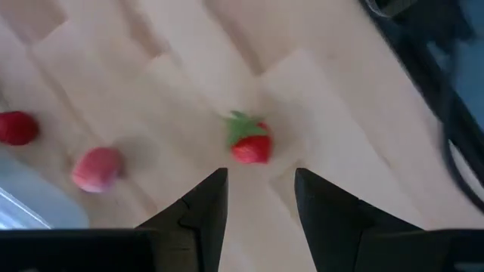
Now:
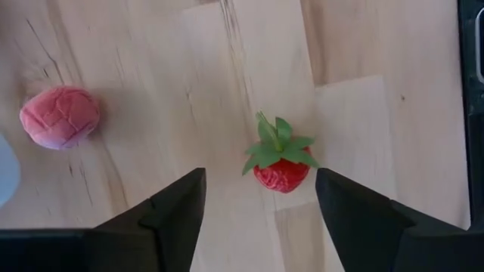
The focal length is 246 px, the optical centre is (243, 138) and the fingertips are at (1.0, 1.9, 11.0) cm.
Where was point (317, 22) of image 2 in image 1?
[236, 32]
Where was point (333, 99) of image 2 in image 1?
[274, 79]
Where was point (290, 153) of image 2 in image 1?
[249, 130]
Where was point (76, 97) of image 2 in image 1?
[99, 154]
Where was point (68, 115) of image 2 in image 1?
[98, 166]
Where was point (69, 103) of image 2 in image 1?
[96, 159]
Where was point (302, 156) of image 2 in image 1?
[259, 131]
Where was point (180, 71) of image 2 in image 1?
[159, 110]
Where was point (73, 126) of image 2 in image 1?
[103, 172]
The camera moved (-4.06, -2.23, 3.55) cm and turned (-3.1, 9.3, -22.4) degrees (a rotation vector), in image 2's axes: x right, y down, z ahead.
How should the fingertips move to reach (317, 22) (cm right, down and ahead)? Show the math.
In image 1: (236, 32)
Lens distortion: small
Corrected for the turn = (236, 32) rotated by (3.1, -9.3, 22.4) degrees = (241, 13)
Shift in x = 241 − 317 = -76 px
Pixels from centre = 241 − 243 = -2 px
Depth = (focal length × move right − pixels from centre × move ahead) / shift = (246 × (-4.06) − (-2) × 3.55) / (-76) = (-998.76 − (-7.1)) / (-76) = -991.66 / (-76) = 13.0 cm
Right of the camera = (x − centre x) × depth / focal length = (317 − 243) × 13.0 / 246 = 3.9 cm
Down from the camera = (y − centre y) × depth / focal length = (22 − 138) × 13.0 / 246 = -6.1 cm
From the fingertips = (right, down, depth) − fingertips = (3.9, -6.1, 13.0) − (1.0, 1.9, 11.0) = (2.9, -8.0, 2.0) cm
Between the fingers? no
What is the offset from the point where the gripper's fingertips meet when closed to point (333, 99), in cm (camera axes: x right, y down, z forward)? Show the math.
In image 1: (274, 79)
Lens distortion: small
Corrected for the turn = (274, 79) rotated by (3.1, -9.3, 22.4) degrees = (258, 75)
Shift in x = 258 − 333 = -75 px
Pixels from centre = 258 − 243 = 15 px
Depth = (focal length × move right − pixels from centre × move ahead) / shift = (246 × (-4.06) − 15 × 3.55) / (-75) = (-998.76 − 53.25) / (-75) = -1052.01 / (-75) = 14.0 cm
Right of the camera = (x − centre x) × depth / focal length = (333 − 243) × 14.0 / 246 = 5.1 cm
Down from the camera = (y − centre y) × depth / focal length = (99 − 138) × 14.0 / 246 = -2.2 cm
From the fingertips = (right, down, depth) − fingertips = (5.1, -2.2, 14.0) − (1.0, 1.9, 11.0) = (4.1, -4.1, 3.0) cm
Between the fingers? no
